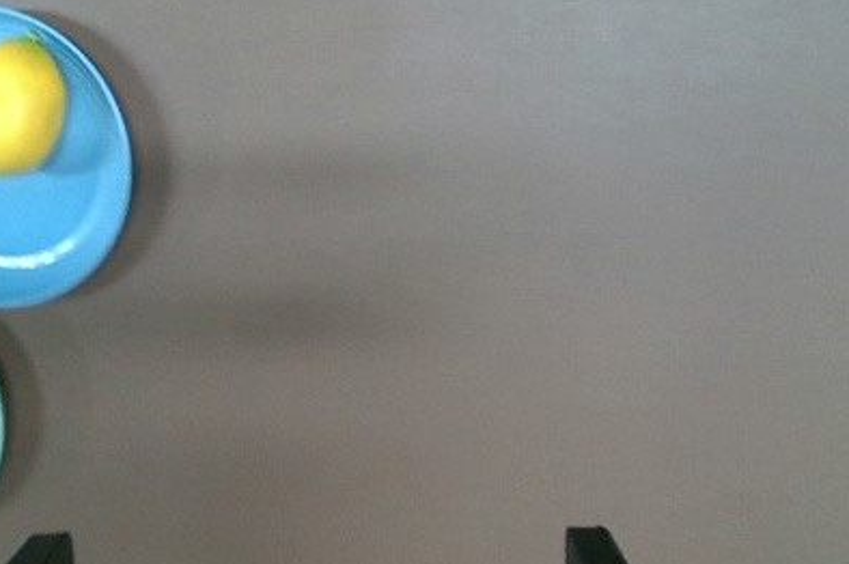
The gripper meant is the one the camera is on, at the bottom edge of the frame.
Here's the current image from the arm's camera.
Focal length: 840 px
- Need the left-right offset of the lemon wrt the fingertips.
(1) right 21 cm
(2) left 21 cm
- (2) left 21 cm
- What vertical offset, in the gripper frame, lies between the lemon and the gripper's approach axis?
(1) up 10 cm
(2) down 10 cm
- (1) up 10 cm
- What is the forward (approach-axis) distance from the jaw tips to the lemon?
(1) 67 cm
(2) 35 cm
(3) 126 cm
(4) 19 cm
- (2) 35 cm
